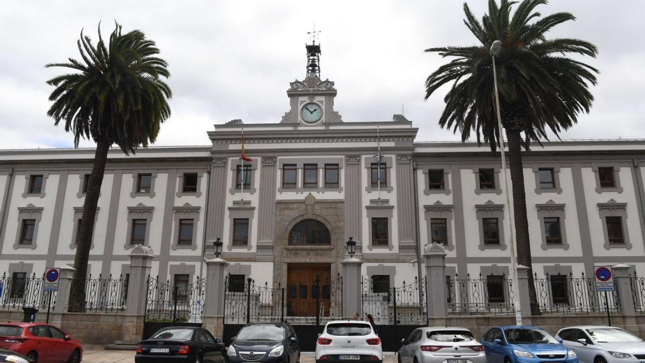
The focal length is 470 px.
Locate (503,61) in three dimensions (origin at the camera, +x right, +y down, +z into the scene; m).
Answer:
(9.25, -6.16, 24.06)

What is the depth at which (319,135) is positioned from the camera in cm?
3288

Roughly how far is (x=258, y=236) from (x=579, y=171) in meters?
22.4

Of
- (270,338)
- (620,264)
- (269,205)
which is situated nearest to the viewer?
(270,338)

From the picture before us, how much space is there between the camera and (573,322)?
730 inches

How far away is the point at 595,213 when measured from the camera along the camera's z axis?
31500 millimetres

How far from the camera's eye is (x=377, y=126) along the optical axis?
32.8 m

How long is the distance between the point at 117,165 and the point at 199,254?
379 inches

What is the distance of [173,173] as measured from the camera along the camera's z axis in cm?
3431

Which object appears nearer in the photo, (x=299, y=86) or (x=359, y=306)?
(x=359, y=306)

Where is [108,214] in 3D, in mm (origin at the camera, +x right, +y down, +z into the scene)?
(-15433, 2362, 33906)

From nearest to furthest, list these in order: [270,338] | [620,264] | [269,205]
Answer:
[270,338] → [620,264] → [269,205]

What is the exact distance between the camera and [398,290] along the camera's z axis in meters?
28.2

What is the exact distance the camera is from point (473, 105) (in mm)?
25297

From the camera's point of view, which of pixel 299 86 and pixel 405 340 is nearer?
pixel 405 340

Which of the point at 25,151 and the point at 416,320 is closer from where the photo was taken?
the point at 416,320

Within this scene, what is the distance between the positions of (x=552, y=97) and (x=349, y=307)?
14.5 m

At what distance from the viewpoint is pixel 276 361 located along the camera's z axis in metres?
12.3

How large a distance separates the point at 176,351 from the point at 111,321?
8.15 metres

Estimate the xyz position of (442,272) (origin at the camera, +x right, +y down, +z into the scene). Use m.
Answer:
(4.71, 3.58, 18.44)

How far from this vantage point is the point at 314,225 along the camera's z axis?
3159 centimetres

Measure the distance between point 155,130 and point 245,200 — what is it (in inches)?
308

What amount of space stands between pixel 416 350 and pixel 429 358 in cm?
73
